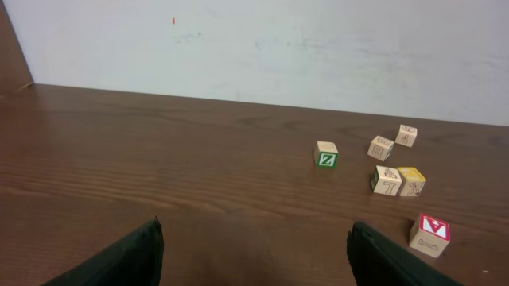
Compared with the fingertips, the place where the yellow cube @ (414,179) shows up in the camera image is higher.
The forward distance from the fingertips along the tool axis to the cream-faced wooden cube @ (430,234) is 5.3 inches.
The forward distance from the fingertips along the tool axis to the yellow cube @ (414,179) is 8.9 inches.
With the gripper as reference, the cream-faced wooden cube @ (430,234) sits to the right.
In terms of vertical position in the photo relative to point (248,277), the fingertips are further up.
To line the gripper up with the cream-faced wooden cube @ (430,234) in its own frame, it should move 7.4 inches right and 5.4 inches down.
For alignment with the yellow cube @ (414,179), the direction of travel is right.
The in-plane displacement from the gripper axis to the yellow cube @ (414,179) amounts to 8.6 inches right and 5.1 inches down.
